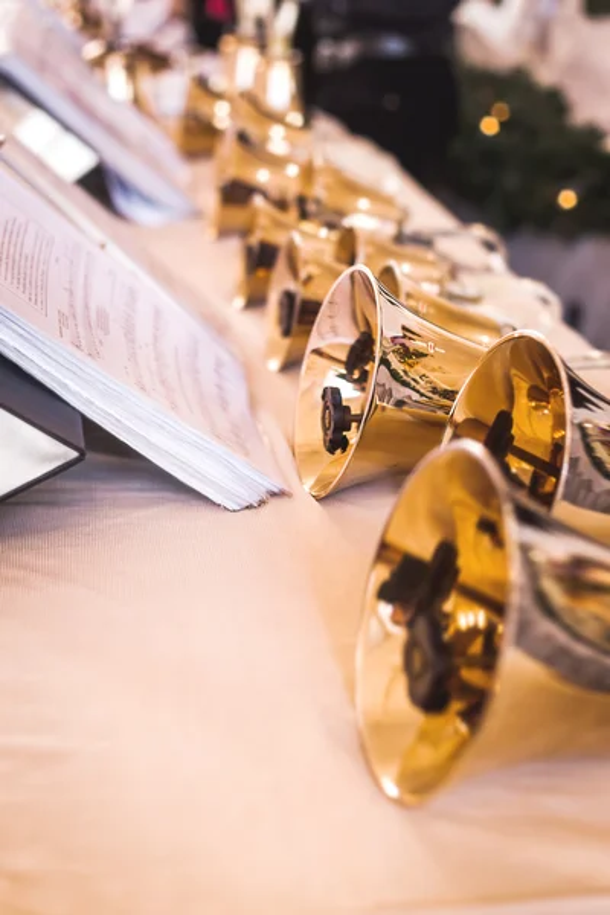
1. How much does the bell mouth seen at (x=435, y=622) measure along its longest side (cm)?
11.6 cm
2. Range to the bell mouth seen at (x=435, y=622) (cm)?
47.9 cm
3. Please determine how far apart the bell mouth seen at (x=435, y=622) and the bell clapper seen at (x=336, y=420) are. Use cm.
14.0 cm
